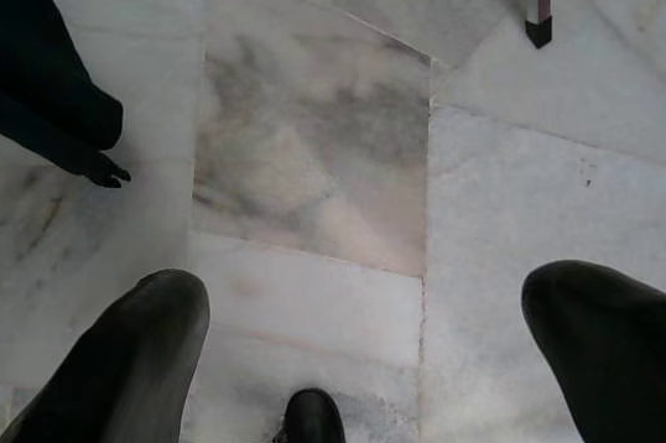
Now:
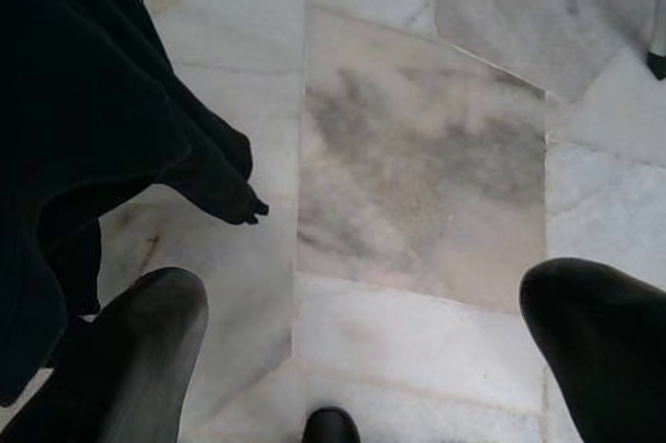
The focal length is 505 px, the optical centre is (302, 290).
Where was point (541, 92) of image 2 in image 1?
[427, 58]
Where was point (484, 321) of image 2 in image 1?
[366, 278]
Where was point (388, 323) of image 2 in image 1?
[275, 280]
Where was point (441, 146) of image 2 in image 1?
[331, 110]
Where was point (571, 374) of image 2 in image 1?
on the gripper
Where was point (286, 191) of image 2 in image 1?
[184, 153]
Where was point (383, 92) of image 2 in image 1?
[277, 57]
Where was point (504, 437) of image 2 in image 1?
[381, 389]
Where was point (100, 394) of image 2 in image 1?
on the gripper
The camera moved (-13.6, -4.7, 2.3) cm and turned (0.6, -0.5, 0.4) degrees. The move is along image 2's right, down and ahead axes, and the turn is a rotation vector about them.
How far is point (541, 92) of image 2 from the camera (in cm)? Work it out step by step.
Same point in image 1: (427, 58)
Lens distortion: small
With the camera's turn undone = (427, 58) rotated by (-0.6, 0.5, -0.4) degrees = (429, 63)
Disparity in x = 429 − 541 = -112 px
Pixels from centre = 429 − 302 = 127 px
Depth = (focal length × move right − pixels from centre × move ahead) ÷ disparity = (505 × (-13.6) − 127 × 2.3) ÷ (-112) = (-6868 − 292.1) ÷ (-112) = -7160.1 ÷ (-112) = 63.9 cm
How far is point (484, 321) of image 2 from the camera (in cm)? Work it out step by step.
Same point in image 1: (366, 278)
Lens distortion: small
With the camera's turn undone = (366, 278) rotated by (-0.6, 0.5, -0.4) degrees = (370, 283)
Disparity in x = 370 − 484 = -114 px
Pixels from centre = 370 − 302 = 68 px
Depth = (focal length × move right − pixels from centre × move ahead) ÷ disparity = (505 × (-13.6) − 68 × 2.3) ÷ (-114) = (-6868 − 156.4) ÷ (-114) = -7024.4 ÷ (-114) = 61.6 cm
